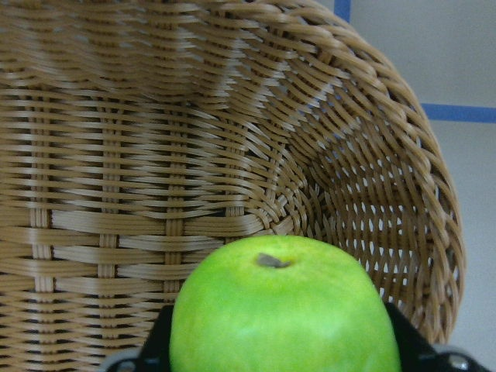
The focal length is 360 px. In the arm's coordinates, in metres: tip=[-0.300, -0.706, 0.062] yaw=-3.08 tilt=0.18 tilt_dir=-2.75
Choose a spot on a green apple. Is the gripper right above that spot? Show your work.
Green apple: pixel (273, 302)
Going straight down, the gripper lands at: (276, 315)
Error right in the picture ≈ -0.009 m
Error up in the picture ≈ 0.020 m
Picture right, in the arm's axes = (cos(yaw), sin(yaw)) = (cos(-3.08), sin(-3.08)) = (-0.998, -0.062)
Picture up, in the arm's axes = (-sin(yaw), cos(yaw)) = (0.062, -0.998)
Move = error right * picture right + error up * picture up = -0.009 * (-0.998, -0.062) + 0.020 * (0.062, -0.998) = (0.010, -0.019) m
New position = tip + move = (-0.300, -0.706) + (0.010, -0.019) = (-0.290, -0.725) m
Distance to move = sqrt(0.010^2 + (-0.019)^2) = 0.021 m
Lined up (within 0.02 m)? 0.021 >= 0.02, so no
